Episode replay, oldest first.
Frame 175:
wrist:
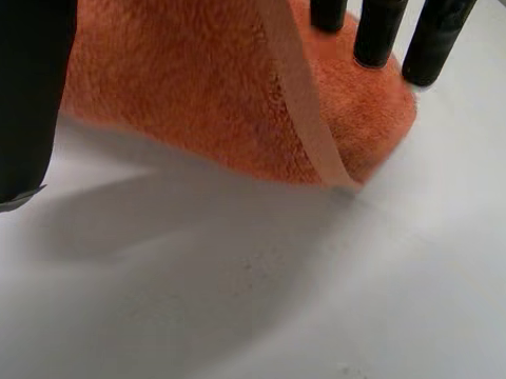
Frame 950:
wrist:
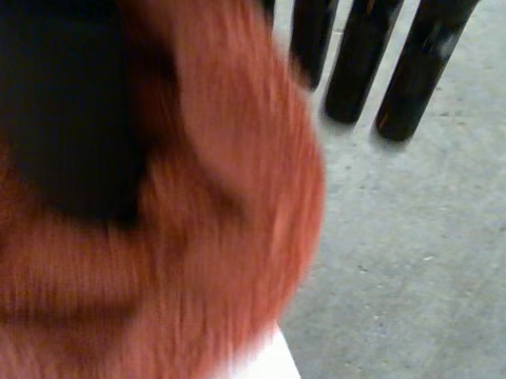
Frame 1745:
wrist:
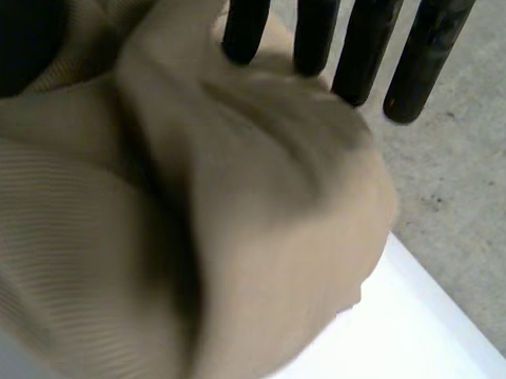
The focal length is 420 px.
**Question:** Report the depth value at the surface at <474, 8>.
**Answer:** about 54.5 centimetres

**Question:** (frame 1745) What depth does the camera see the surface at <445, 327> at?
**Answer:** about 42.0 centimetres

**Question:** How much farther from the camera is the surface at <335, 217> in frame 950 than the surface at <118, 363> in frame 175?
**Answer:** 47.6 centimetres

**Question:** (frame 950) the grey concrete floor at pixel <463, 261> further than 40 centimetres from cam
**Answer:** yep

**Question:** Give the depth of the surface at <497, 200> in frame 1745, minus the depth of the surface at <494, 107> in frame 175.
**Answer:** 21.5 centimetres

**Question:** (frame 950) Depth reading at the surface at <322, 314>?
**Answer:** about 65.5 centimetres

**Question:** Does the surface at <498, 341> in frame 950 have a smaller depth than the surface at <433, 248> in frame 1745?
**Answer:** nope

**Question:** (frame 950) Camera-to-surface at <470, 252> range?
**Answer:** about 67.2 centimetres

